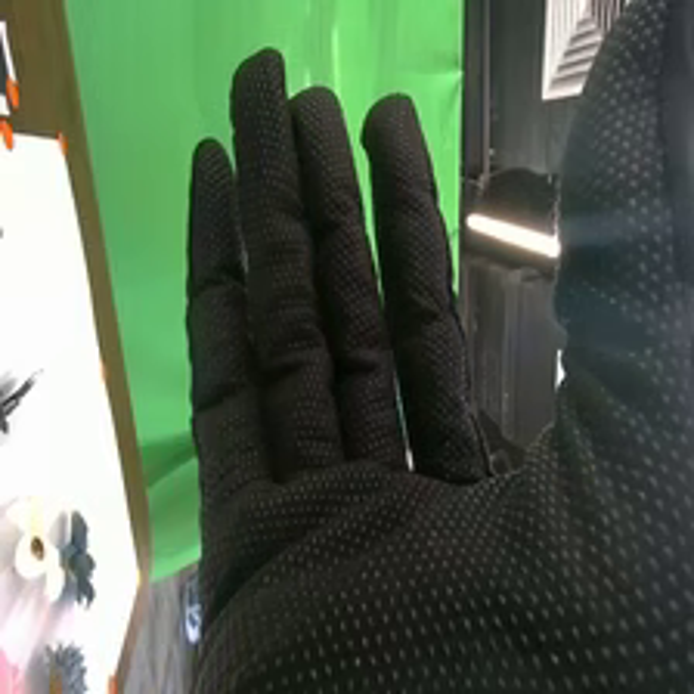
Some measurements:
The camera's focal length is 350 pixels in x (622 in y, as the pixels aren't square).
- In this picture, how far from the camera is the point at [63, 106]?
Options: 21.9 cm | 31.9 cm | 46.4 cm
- 31.9 cm
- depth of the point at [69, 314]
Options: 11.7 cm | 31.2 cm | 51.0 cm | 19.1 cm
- 31.2 cm
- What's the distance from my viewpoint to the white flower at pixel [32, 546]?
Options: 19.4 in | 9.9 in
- 9.9 in
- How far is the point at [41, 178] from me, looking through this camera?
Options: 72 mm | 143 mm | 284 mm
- 284 mm
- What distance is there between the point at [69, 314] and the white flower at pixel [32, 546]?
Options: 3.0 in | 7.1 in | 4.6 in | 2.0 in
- 4.6 in
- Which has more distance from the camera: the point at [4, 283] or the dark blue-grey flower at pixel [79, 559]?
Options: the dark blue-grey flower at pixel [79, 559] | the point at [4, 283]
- the dark blue-grey flower at pixel [79, 559]
